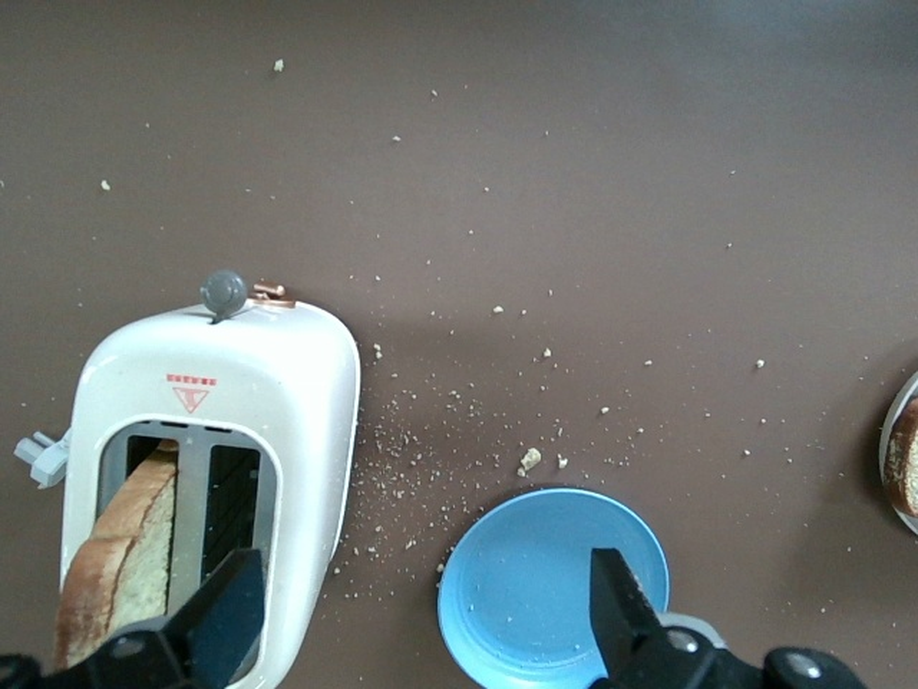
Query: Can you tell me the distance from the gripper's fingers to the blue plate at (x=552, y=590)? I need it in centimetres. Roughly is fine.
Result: About 36 cm from the blue plate at (x=552, y=590).
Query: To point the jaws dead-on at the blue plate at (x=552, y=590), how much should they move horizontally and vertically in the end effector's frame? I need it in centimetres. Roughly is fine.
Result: Go 9 cm to the right and 18 cm down.
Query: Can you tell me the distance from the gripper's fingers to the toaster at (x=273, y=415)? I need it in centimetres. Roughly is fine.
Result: About 15 cm from the toaster at (x=273, y=415).
